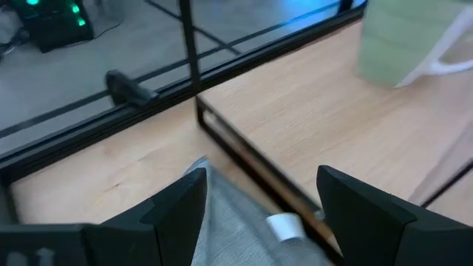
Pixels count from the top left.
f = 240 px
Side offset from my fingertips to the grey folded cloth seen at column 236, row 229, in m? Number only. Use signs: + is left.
0.012
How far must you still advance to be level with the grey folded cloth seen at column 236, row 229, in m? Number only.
0.046
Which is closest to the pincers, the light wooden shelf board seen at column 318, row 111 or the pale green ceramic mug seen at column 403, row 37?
light wooden shelf board
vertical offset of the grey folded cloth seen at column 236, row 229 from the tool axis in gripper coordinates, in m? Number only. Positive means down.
0.070
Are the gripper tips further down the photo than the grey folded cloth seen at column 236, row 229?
no
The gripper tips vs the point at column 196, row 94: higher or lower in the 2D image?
lower
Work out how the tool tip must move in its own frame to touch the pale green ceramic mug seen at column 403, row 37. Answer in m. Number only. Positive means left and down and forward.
(-0.137, -0.066, 0.135)
